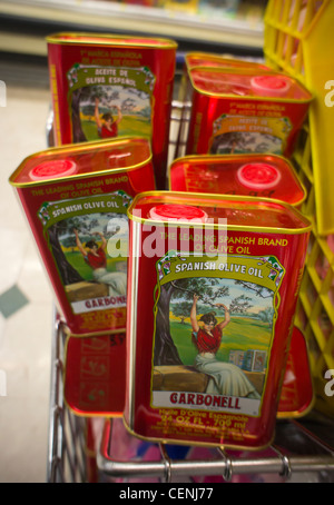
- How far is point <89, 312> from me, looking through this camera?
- 52.2 centimeters.
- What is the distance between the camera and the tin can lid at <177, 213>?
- 40.2 centimeters.
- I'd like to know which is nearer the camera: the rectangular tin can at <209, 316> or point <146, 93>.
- The rectangular tin can at <209, 316>.
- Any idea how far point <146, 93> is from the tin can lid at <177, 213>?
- 15.8 centimeters.
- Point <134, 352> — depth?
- 43.2 centimeters.
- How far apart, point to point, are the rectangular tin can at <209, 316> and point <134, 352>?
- 5.8 centimeters.
